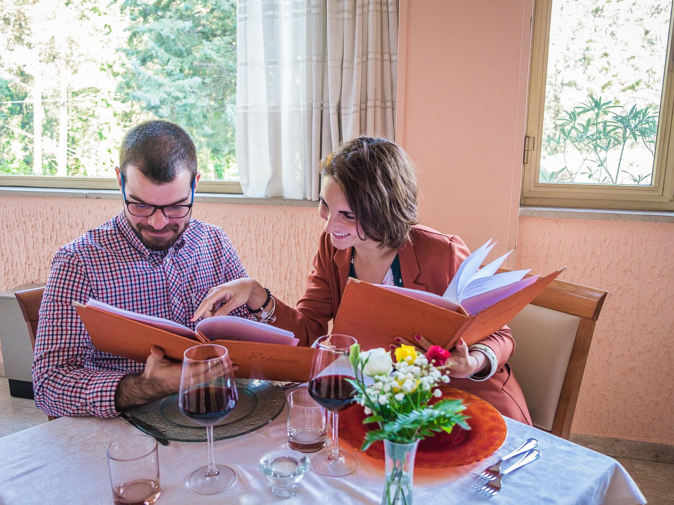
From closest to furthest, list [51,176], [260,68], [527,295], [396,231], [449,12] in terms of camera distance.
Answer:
[527,295] < [396,231] < [449,12] < [260,68] < [51,176]

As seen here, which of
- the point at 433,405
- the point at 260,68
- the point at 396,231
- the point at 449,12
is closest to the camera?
the point at 433,405

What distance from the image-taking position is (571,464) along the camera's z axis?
893mm

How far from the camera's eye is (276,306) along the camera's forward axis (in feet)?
4.96

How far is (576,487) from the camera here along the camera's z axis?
833 mm

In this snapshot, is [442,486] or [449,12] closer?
[442,486]

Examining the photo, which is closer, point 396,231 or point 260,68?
point 396,231

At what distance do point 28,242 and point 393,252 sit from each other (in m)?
2.23

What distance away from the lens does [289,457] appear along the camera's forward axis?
87 centimetres

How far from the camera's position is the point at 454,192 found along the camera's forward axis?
2.10 metres

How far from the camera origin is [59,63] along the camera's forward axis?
285 cm

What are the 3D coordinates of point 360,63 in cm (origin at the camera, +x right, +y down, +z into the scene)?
(10, -79, 220)

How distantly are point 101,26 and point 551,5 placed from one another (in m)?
2.20

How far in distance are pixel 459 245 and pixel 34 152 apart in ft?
8.50

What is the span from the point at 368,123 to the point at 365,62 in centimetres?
26

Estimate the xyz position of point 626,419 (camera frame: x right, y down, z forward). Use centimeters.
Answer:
(121, 70, 223)

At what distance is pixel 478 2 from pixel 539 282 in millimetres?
1338

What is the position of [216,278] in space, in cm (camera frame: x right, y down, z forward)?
(-37, 8, 161)

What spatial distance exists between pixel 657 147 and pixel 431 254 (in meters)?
1.30

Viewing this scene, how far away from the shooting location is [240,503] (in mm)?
770

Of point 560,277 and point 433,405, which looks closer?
point 433,405

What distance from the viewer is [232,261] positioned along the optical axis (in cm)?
167

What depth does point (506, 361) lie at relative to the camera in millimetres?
1452
